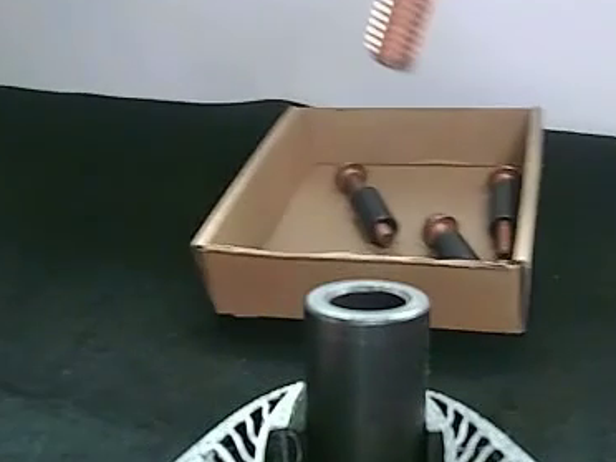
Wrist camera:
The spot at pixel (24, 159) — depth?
60.6 cm
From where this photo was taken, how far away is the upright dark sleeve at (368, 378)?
11.5 cm
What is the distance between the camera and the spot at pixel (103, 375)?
37.4 cm
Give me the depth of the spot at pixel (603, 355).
32.8 cm
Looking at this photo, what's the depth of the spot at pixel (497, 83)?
50.0 cm
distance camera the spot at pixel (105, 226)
49.7 cm
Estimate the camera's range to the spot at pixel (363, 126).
48.7 cm
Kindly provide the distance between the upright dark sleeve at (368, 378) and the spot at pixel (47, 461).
26.6 cm
